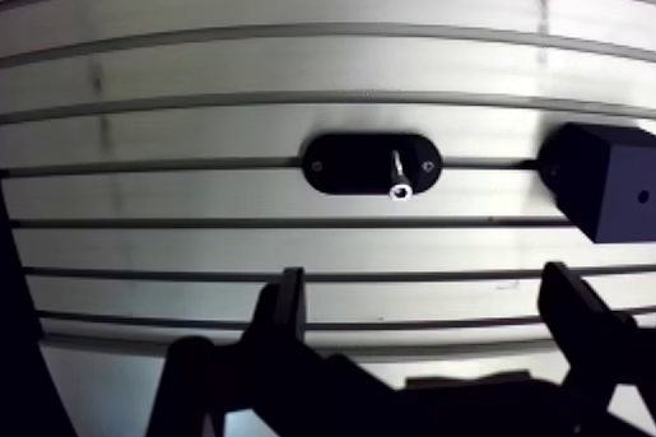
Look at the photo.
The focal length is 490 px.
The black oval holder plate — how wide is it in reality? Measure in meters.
Best guess: 0.045 m.
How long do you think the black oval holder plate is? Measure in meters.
I'd put the black oval holder plate at 0.103 m.
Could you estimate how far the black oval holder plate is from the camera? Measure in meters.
0.354 m or so.
